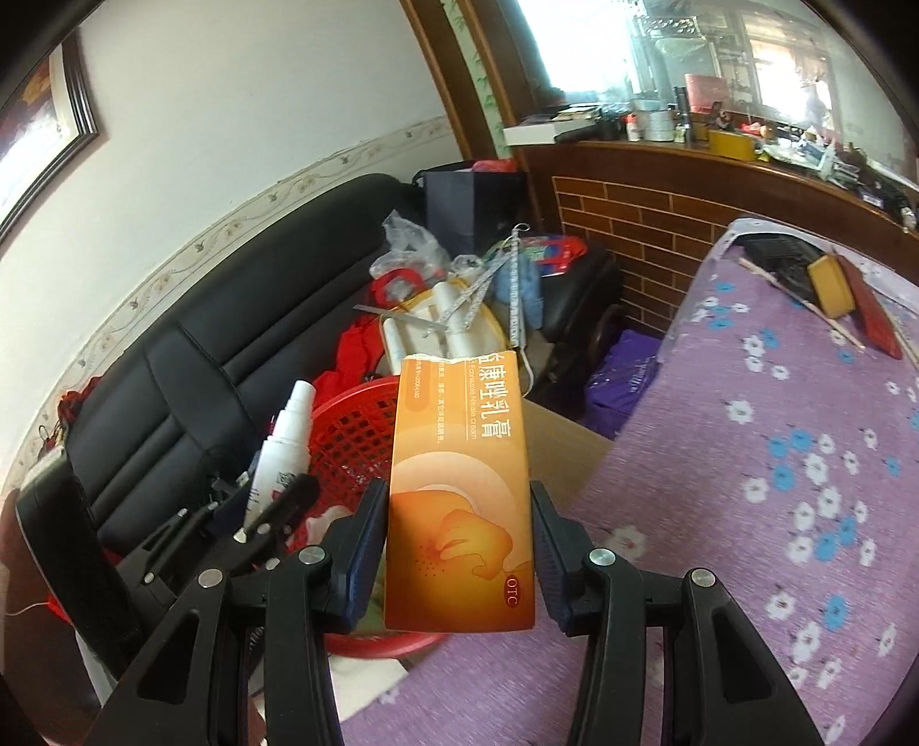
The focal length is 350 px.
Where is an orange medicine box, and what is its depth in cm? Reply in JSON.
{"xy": [460, 529], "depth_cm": 9.8}
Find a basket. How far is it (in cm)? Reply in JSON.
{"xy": [352, 428], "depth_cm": 29.3}
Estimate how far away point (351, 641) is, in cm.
15.1
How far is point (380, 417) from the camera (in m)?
0.29
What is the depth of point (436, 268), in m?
0.89
